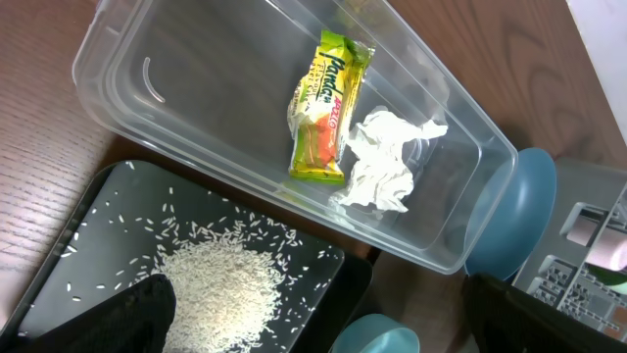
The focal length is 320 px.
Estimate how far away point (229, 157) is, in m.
0.27
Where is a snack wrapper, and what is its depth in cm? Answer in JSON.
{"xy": [323, 103], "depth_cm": 25.0}
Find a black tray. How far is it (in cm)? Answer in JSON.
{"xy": [127, 191], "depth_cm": 23.7}
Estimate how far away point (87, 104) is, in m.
0.21
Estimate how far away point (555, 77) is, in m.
0.48
